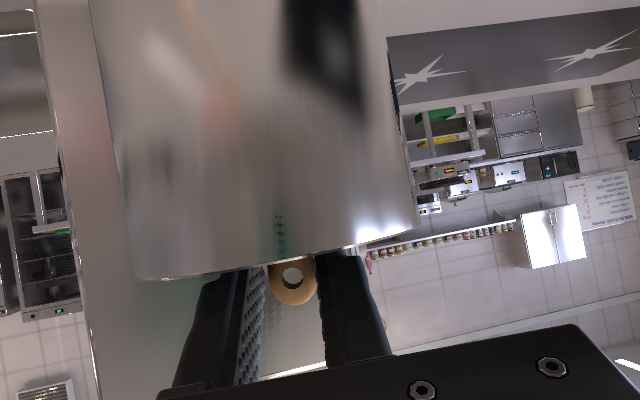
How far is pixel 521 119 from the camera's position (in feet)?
16.716

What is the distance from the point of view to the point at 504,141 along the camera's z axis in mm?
5046

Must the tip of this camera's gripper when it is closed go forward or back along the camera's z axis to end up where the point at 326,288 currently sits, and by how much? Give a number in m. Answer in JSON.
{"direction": "back", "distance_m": 0.044}

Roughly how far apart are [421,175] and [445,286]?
2895mm

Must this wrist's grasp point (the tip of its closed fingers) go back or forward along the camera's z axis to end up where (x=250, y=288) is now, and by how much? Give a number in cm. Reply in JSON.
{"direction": "back", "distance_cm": 3.1}

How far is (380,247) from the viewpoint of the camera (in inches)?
203.72

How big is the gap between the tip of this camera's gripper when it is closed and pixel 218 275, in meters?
0.093

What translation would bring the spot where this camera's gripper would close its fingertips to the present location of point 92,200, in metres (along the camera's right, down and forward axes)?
(-0.111, -0.019, 0.070)

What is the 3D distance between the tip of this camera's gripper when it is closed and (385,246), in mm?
5113

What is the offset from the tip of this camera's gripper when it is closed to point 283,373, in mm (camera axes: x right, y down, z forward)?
(-8, 80, 82)

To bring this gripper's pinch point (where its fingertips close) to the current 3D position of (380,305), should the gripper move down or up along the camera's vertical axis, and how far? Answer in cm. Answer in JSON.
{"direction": "down", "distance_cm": 131.5}

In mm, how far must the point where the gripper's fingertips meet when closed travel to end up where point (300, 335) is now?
102

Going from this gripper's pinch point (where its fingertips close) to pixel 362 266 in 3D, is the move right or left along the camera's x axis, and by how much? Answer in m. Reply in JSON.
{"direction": "right", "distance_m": 0.025}

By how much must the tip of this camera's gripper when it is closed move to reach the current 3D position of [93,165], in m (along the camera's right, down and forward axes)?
(-0.111, -0.038, 0.071)

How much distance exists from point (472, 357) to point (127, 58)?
101 millimetres

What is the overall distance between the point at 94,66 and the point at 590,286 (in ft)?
22.834

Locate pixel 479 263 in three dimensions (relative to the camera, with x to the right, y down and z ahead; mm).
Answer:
(2103, 837, 5684)

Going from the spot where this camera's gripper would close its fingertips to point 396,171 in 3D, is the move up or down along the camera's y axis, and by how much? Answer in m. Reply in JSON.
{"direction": "up", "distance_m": 0.026}

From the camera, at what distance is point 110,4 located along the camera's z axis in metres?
0.108

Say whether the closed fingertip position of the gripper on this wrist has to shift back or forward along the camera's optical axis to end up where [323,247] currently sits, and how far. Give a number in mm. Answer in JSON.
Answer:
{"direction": "back", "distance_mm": 65}
